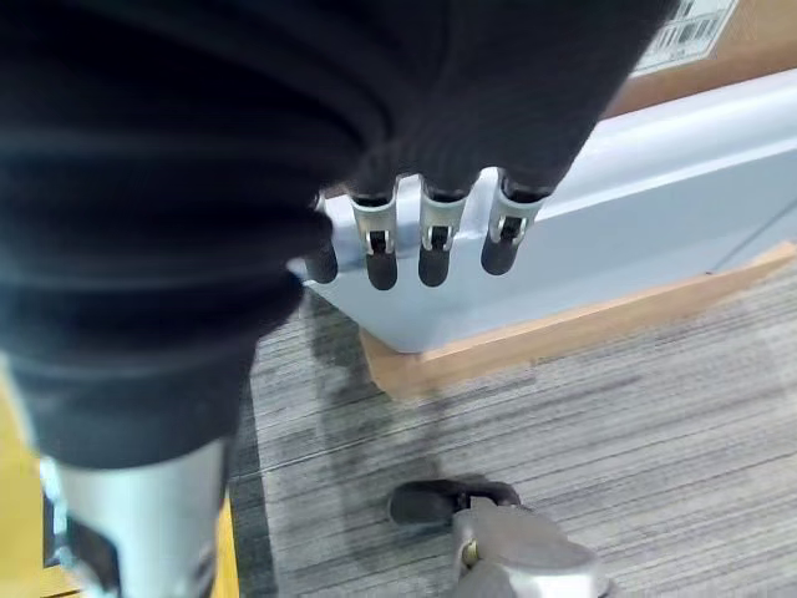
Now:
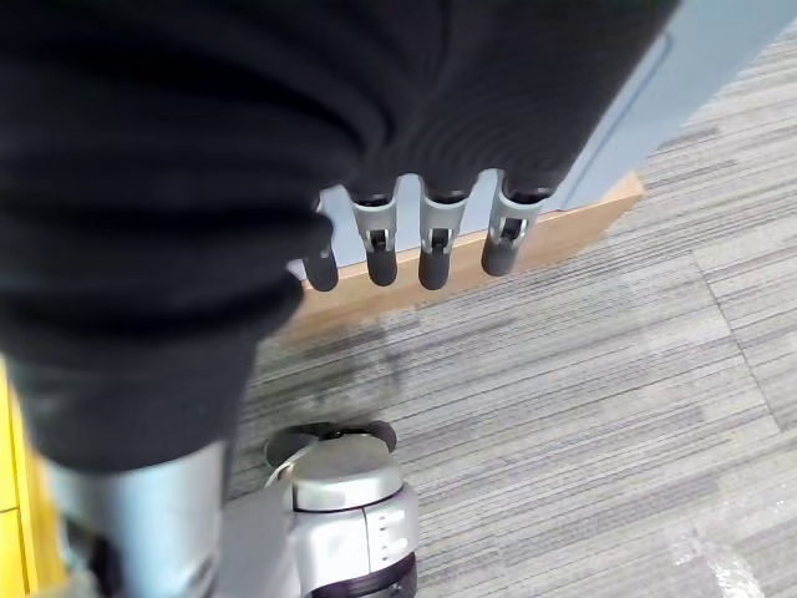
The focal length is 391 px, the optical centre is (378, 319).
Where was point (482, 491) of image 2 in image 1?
[619, 565]
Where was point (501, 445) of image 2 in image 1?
[636, 515]
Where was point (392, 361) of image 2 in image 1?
[509, 419]
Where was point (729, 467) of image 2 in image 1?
out of view
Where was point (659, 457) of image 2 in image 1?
out of view
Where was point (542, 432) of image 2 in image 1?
[683, 503]
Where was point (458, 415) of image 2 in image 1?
[585, 480]
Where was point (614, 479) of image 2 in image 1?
[768, 555]
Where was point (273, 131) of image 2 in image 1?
on the gripper
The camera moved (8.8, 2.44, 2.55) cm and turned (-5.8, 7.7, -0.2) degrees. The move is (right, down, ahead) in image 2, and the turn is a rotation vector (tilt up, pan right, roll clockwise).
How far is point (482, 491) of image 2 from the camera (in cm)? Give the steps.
Match in image 1: (619, 565)
Lens distortion: small
With the camera's turn undone = (619, 565) rotated by (5.8, -7.7, 0.2) degrees = (541, 500)
Parallax in x = 541 - 482 = 59 px
Pixels from centre = 541 - 378 = 163 px
Depth = (focal length * move right - pixels from centre * move ahead) / parallax = (391 * 8.8 - 163 * 2.55) / 59 = (3440.8 - 415.65) / 59 = 3025.15 / 59 = 51.3 cm
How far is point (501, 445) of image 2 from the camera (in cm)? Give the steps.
Match in image 1: (636, 515)
Lens distortion: small
With the camera's turn undone = (636, 515) rotated by (5.8, -7.7, 0.2) degrees = (557, 457)
Parallax in x = 557 - 501 = 56 px
Pixels from centre = 557 - 378 = 179 px
Depth = (focal length * move right - pixels from centre * move ahead) / parallax = (391 * 8.8 - 179 * 2.55) / 56 = (3440.8 - 456.45) / 56 = 2984.35 / 56 = 53.3 cm
